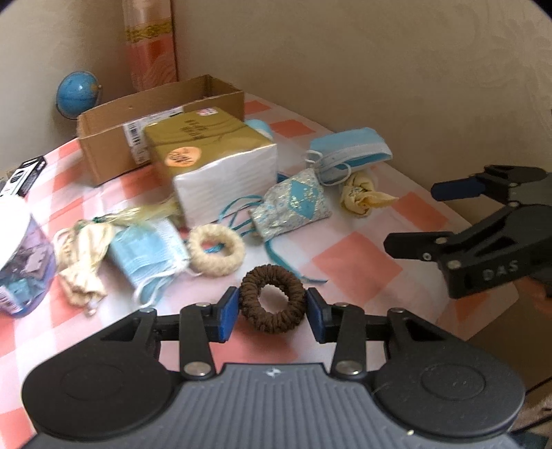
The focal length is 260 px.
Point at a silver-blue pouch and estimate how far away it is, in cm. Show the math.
Location: (293, 204)
Edges: (276, 184), (299, 228)
Size in the image = sqrt((299 - 276)^2 + (228 - 184)^2) = 50 px
Real size: about 4.2 cm
Depth = focal length * real size / size in the image = 260 * 4.2 / 50 = 21.8 cm
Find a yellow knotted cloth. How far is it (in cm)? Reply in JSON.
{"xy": [361, 194], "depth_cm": 22.5}
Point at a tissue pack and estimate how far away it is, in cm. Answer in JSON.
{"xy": [220, 162], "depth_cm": 19.3}
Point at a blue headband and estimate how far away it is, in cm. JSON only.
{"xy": [351, 150], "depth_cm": 22.1}
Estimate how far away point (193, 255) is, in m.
0.18
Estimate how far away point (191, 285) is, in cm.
18.2
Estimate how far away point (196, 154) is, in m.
0.20
